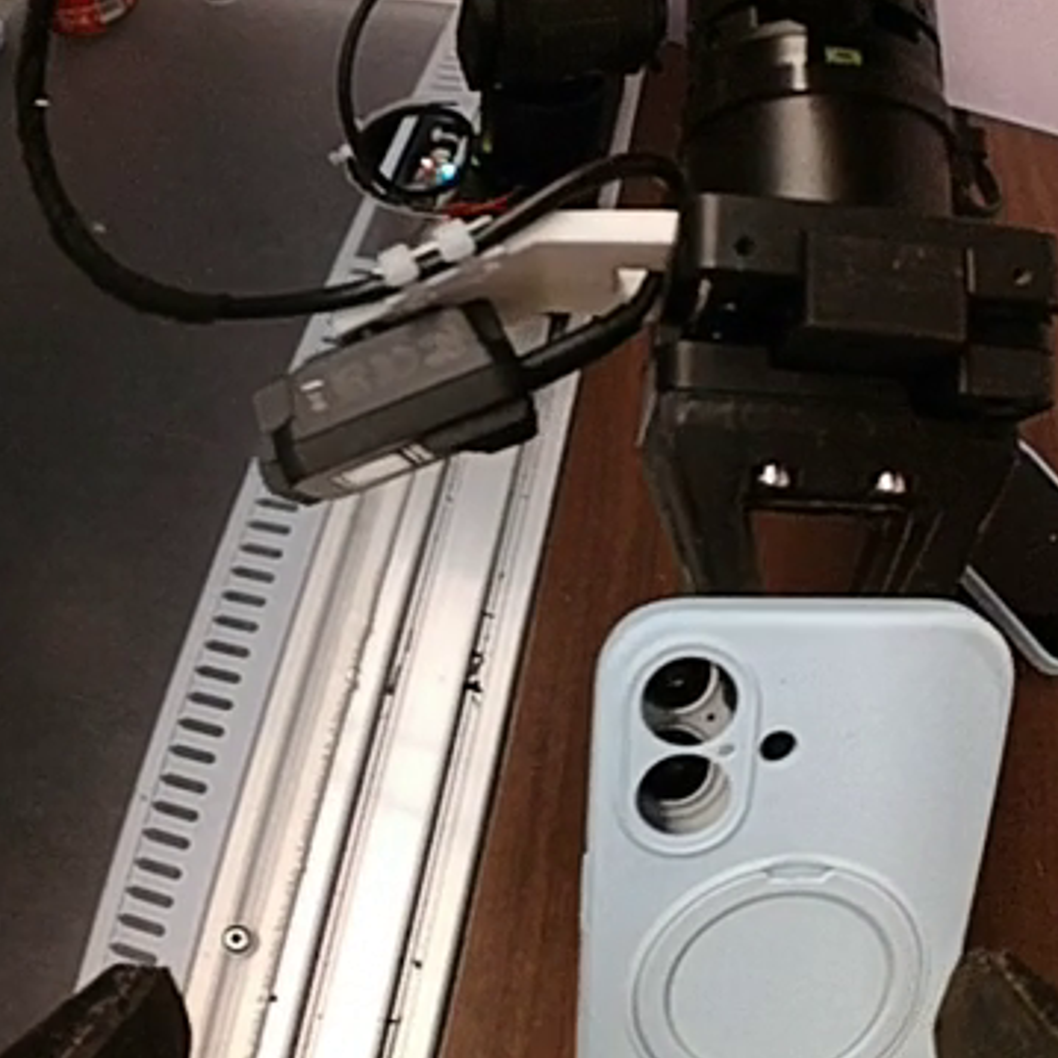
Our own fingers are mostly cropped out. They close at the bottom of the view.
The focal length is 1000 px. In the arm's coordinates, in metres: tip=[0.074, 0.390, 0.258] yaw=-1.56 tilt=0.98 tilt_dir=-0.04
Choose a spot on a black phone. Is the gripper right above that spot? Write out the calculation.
Black phone: at (1050, 576)
Where the gripper would land: (515, 1054)
Gap right in the picture ~ 0.230 m
Gap up in the picture ~ 0.177 m
Picture right, in the arm's axes = (cos(yaw), sin(yaw)) = (cos(-1.56), sin(-1.56)) = (0.011, -1.000)
Picture up, in the arm's axes = (-sin(yaw), cos(yaw)) = (1.000, 0.011)
Move = gap right * picture right + gap up * picture up = 0.230 * (0.011, -1.000) + 0.177 * (1.000, 0.011) = (0.180, -0.228) m
Target = tip + move = (0.074, 0.390) + (0.180, -0.228) = (0.254, 0.162) m
Length of the move = sqrt(0.180**2 + (-0.228)**2) = 0.290 m
Lined up (within 0.02 m)? 0.290 >= 0.02, so no
